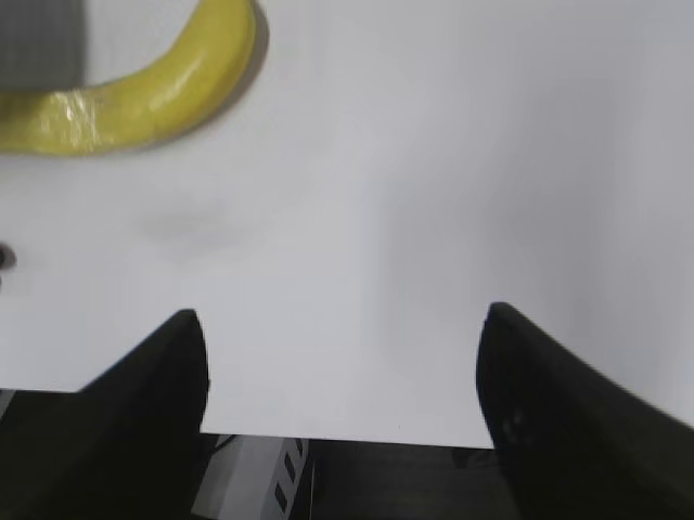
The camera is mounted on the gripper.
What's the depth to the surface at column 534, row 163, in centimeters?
Looks like 28.2 cm.
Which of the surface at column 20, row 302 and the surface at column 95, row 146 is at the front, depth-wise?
Going with the surface at column 95, row 146.
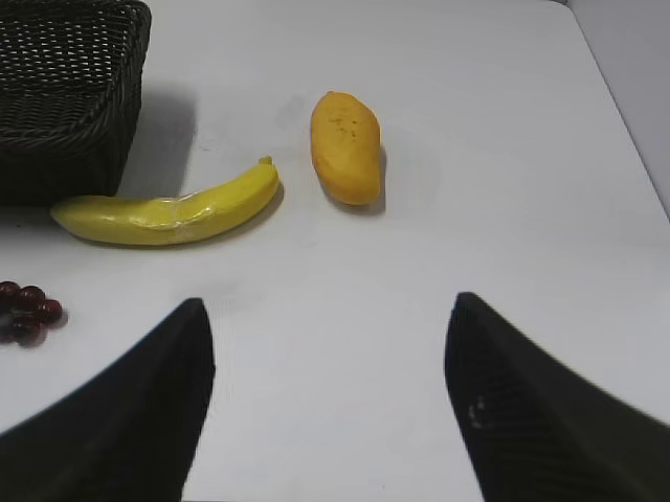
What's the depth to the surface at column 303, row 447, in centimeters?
Looks like 32.0 cm.
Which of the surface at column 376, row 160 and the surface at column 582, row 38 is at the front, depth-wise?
Going with the surface at column 376, row 160.
